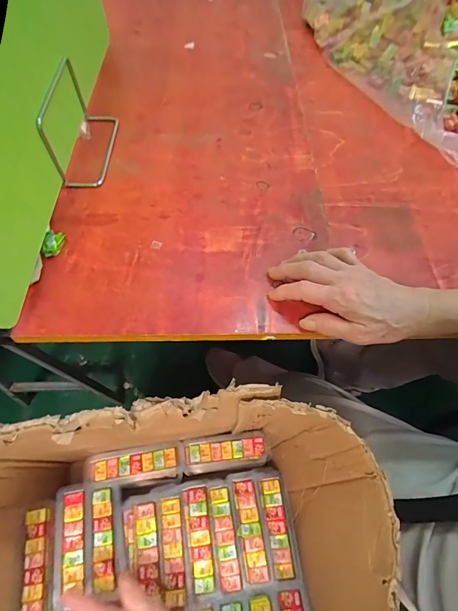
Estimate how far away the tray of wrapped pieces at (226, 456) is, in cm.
55.9
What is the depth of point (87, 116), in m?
0.42
